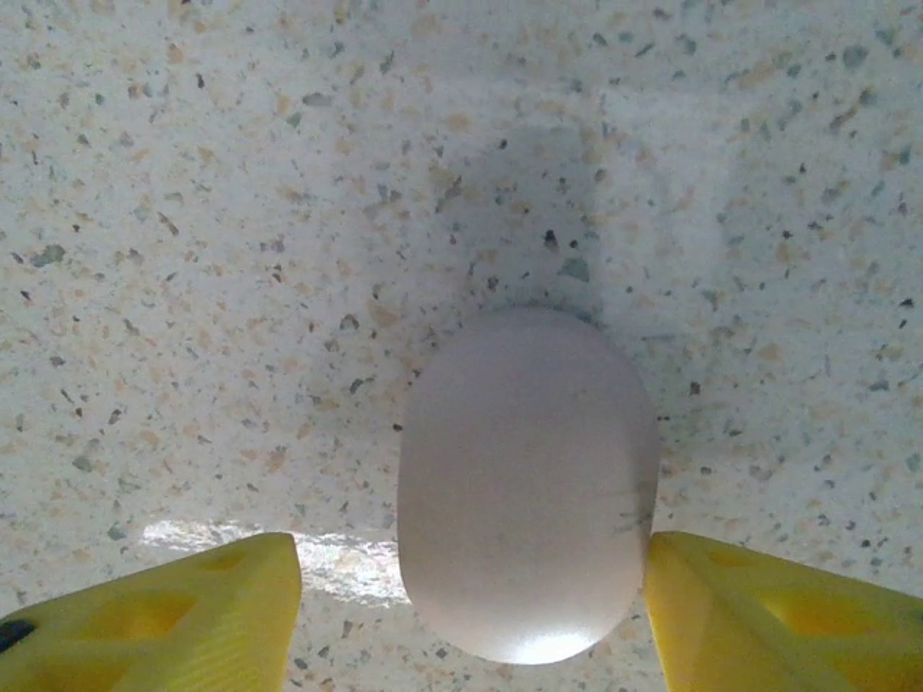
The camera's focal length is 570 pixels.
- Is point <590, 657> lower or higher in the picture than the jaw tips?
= lower
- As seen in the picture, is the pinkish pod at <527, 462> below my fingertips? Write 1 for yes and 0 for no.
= 0
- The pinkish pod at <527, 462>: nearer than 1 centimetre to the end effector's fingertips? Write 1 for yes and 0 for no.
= 0
